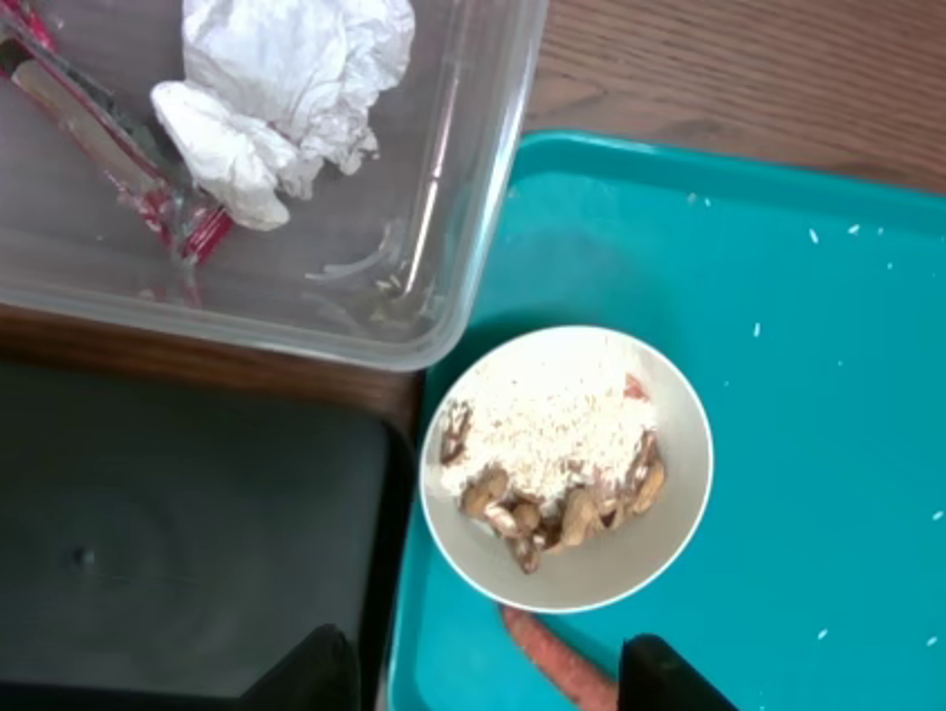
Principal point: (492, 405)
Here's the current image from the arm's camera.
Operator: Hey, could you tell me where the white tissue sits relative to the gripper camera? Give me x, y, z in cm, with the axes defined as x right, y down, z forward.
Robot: -7.0, -12.0, 25.1
